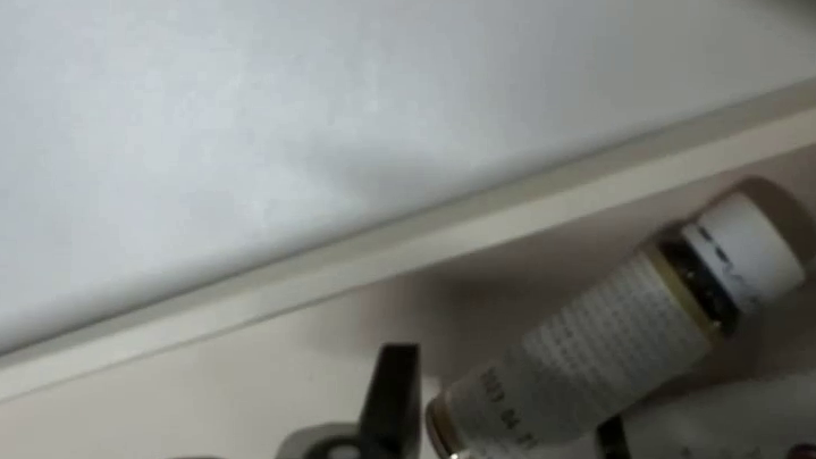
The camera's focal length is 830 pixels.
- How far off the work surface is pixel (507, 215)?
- 1.8cm
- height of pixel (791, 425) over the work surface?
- 2.0cm
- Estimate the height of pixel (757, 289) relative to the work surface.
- 2.3cm
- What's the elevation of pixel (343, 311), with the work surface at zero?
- 0.0cm
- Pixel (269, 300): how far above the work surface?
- 1.7cm
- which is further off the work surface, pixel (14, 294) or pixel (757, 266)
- Pixel (757, 266)
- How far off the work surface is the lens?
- 17.0cm
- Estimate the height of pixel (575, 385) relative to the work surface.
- 2.0cm
